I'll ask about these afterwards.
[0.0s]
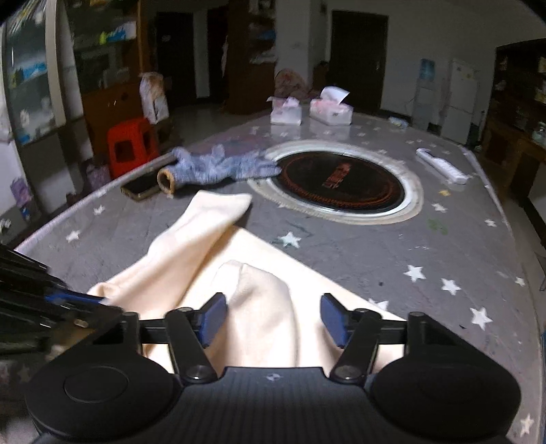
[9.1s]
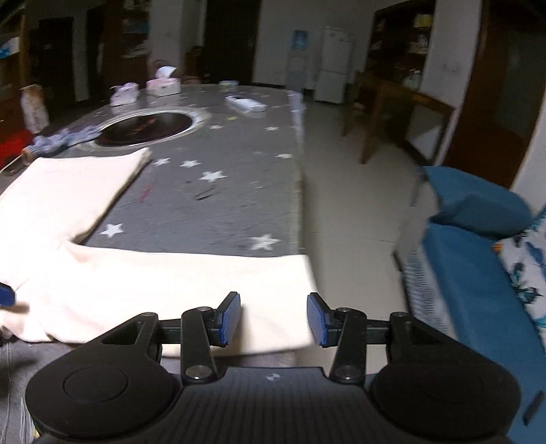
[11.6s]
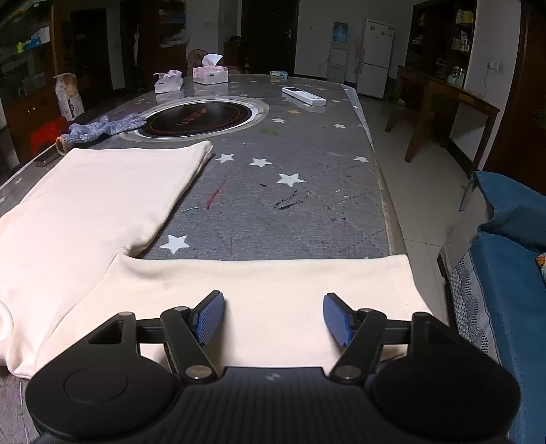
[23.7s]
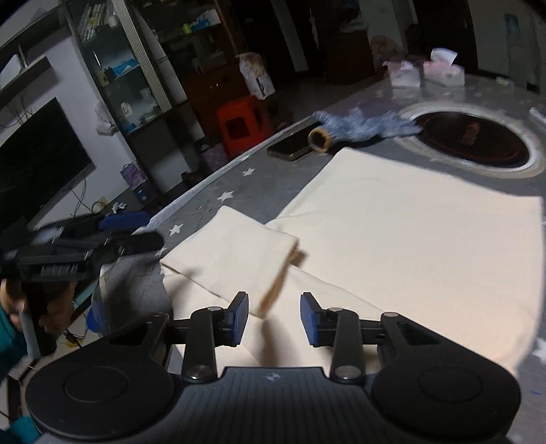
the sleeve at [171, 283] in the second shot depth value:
0.179m
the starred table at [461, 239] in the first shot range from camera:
0.284m
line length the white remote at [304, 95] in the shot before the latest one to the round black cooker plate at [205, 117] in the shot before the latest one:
0.255m
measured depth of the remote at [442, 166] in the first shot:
0.457m
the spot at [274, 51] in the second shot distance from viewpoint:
3.781m
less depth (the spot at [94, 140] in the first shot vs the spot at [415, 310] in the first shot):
the spot at [415, 310] in the first shot
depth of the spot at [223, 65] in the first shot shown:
3.317m
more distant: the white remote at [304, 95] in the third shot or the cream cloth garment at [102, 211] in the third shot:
the white remote
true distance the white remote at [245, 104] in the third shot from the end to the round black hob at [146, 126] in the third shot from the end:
0.256m
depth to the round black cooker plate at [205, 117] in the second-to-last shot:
0.456m
